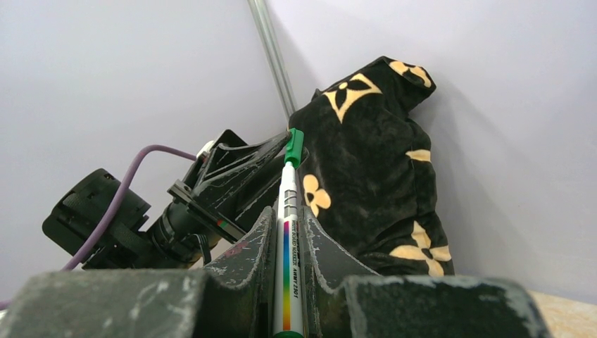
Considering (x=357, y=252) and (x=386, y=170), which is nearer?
(x=357, y=252)

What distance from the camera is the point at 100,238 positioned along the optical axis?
0.267 meters

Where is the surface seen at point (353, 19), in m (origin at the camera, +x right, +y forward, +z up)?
(0.132, 0.728, 0.365)

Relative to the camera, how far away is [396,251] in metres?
0.572

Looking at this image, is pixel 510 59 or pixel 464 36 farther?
pixel 464 36

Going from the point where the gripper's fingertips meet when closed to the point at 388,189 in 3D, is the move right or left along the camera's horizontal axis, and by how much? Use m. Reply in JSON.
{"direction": "right", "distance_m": 0.182}

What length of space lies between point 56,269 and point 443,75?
0.853 m

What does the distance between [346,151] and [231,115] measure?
34.7 cm

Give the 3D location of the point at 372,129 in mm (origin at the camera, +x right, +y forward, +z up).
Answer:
(149, 618, 85)

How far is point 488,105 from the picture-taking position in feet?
1.920

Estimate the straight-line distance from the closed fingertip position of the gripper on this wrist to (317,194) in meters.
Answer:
0.499

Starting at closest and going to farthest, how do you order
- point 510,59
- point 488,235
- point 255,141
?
point 510,59 → point 488,235 → point 255,141

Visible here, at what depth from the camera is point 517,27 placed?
0.514 m

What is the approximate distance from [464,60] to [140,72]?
67.7 centimetres

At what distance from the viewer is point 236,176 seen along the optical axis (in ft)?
0.745

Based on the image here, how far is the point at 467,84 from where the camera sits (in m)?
0.600

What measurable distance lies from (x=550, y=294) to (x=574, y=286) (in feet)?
0.147

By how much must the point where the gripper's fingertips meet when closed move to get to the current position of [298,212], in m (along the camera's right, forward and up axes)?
(0.004, -0.018, 0.003)

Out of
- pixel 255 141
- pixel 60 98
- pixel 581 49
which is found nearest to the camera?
pixel 581 49

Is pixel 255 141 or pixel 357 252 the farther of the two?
pixel 255 141

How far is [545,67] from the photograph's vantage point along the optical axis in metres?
0.506

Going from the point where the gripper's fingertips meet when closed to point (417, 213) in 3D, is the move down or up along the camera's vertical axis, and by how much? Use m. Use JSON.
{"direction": "down", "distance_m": 0.064}

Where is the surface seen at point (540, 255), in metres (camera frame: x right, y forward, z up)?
(0.490, 0.610, -0.172)

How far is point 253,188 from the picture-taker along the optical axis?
23.7 centimetres

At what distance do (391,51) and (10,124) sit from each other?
2.494 ft

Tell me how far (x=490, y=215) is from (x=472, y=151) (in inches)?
5.87

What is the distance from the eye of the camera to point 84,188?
272mm
